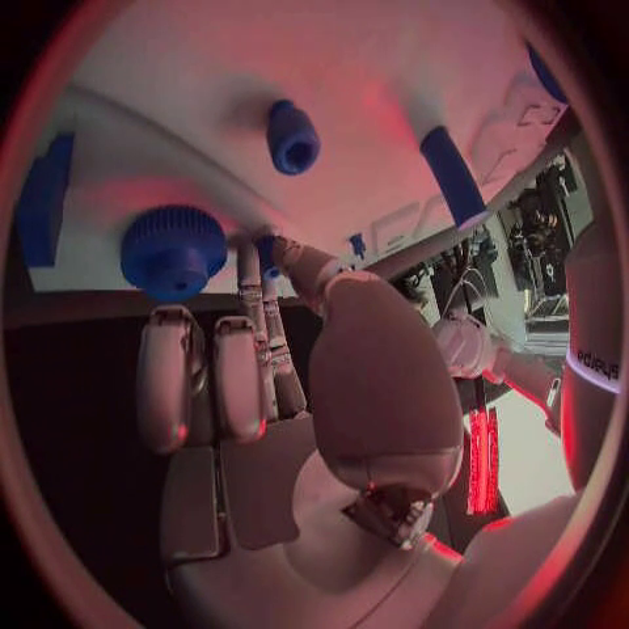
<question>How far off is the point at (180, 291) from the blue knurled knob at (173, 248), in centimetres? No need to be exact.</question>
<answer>3</answer>
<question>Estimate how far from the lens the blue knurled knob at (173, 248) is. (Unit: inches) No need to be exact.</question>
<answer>3</answer>
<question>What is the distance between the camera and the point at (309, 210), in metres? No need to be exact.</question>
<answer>0.11</answer>
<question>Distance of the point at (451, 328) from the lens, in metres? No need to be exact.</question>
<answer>0.26</answer>
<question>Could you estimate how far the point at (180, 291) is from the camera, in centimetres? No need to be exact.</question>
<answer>9</answer>
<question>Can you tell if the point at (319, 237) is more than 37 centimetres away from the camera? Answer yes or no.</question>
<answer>No</answer>
